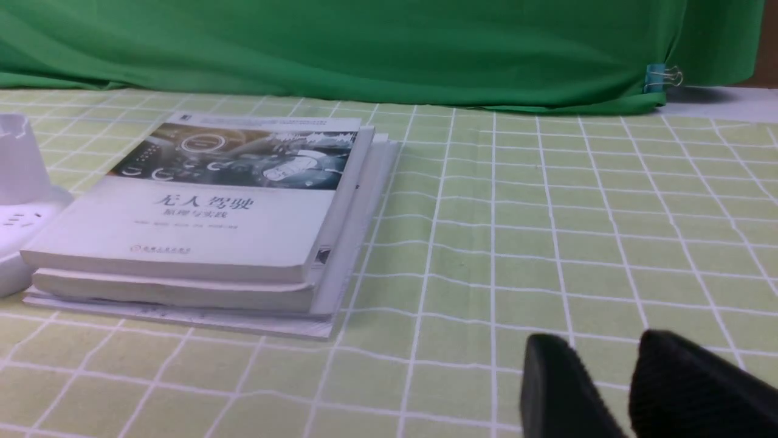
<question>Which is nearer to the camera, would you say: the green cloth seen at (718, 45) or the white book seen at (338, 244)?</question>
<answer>the white book</answer>
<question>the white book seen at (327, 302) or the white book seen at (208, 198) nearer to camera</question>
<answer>the white book seen at (327, 302)</answer>
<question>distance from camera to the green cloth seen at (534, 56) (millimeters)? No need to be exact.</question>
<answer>622 mm</answer>
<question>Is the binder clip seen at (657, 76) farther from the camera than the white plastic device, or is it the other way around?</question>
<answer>the binder clip</answer>
